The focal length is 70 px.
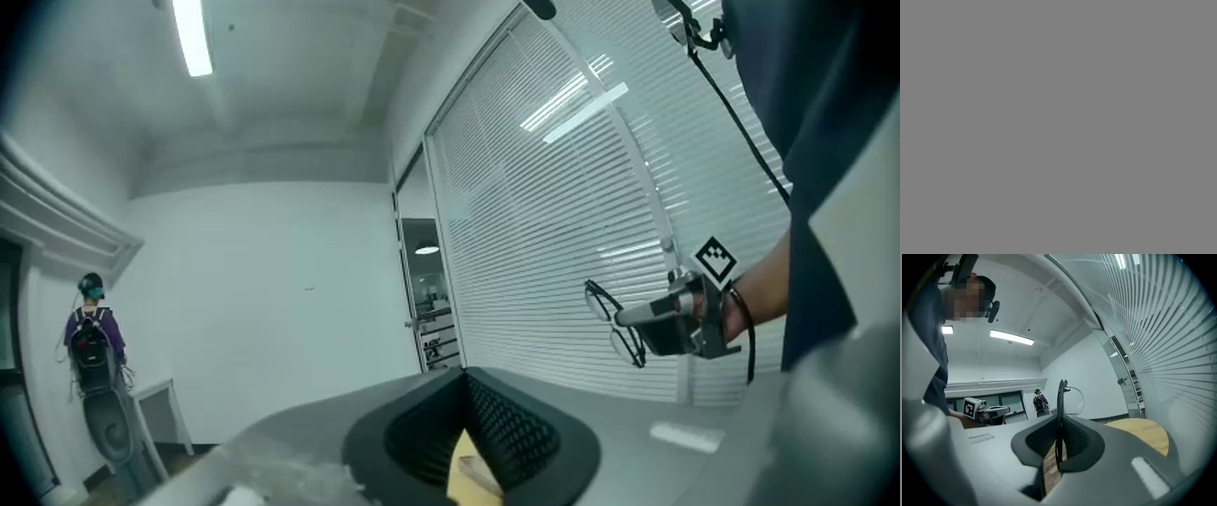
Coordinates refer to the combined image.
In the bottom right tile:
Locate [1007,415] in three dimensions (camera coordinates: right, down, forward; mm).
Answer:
(-1968, 1403, 2306)

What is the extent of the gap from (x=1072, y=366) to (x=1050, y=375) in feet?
3.609

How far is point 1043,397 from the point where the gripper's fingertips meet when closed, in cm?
249.3

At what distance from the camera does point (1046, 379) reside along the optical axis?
333.9cm

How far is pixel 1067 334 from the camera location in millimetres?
2490

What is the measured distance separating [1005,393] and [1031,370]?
1551 millimetres

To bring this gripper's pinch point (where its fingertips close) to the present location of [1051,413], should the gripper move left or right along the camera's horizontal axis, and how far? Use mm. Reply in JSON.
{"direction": "left", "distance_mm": 302}

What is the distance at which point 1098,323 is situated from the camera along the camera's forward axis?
140.1cm

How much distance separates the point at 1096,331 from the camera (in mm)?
1188

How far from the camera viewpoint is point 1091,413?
2.043 metres

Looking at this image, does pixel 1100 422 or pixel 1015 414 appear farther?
pixel 1015 414

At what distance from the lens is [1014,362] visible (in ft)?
9.460

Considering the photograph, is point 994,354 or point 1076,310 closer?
point 1076,310

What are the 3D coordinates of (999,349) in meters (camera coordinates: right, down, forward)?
(-2.307, -1.137, 2.297)

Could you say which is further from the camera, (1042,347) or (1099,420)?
(1042,347)

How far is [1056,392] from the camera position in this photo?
2.962 metres

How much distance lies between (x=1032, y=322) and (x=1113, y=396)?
10.409 ft

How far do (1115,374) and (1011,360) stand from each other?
3.703m

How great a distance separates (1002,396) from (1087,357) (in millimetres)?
3354

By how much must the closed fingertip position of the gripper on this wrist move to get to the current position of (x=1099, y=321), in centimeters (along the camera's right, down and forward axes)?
(87.2, -131.9, 118.9)

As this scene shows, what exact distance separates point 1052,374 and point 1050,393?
0.850 meters

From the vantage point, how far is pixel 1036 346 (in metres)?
2.991

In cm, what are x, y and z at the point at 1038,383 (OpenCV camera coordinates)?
(-101.2, 24.2, 349.8)

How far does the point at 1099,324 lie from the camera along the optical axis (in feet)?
4.696

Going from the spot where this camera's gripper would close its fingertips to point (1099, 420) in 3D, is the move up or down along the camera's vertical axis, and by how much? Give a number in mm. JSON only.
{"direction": "down", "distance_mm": 1182}
